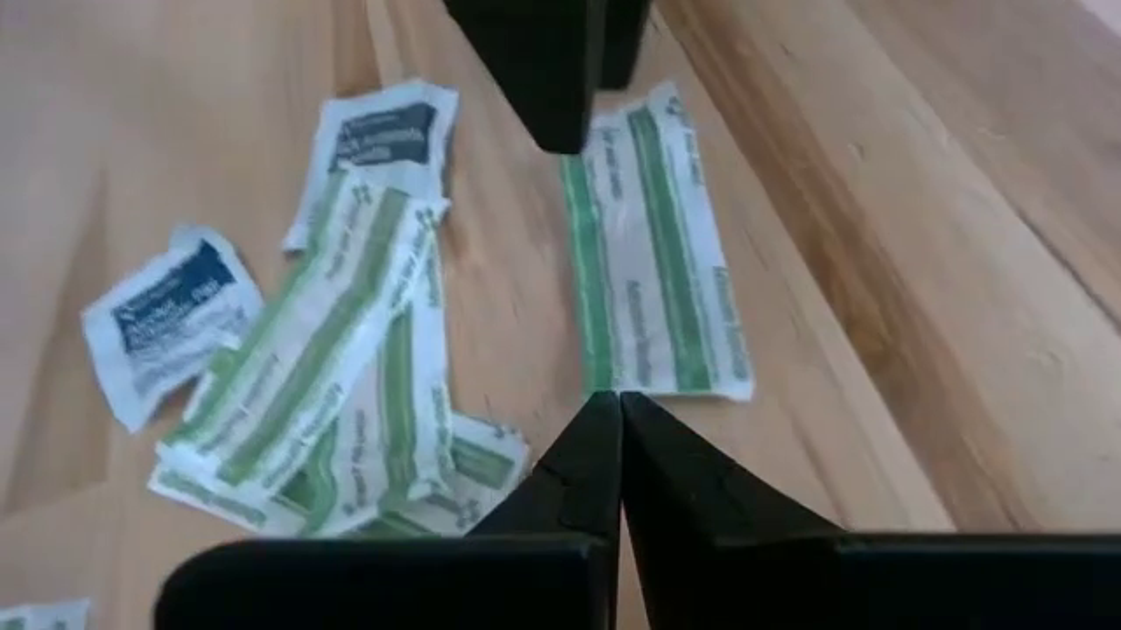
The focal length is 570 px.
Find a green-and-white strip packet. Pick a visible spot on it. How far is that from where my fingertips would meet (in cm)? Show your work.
Where the fingertips would meet: pixel (621, 413), depth ≈ 10.9 cm
Green-and-white strip packet: pixel (662, 343), depth ≈ 12.7 cm
Forward = object depth − fingertip depth = 12.7 − 10.9 = 1.8 cm
Right of the fingertips ≈ 1.1 cm
Down from the fingertips ≈ -1.2 cm
Total distance = √(forward² + right² + down²) = √(1.8² + 1.1² + (-1.2)²) = 2.4 cm
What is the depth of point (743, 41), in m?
0.156
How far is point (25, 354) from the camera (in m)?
0.171
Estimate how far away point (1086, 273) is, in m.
0.113
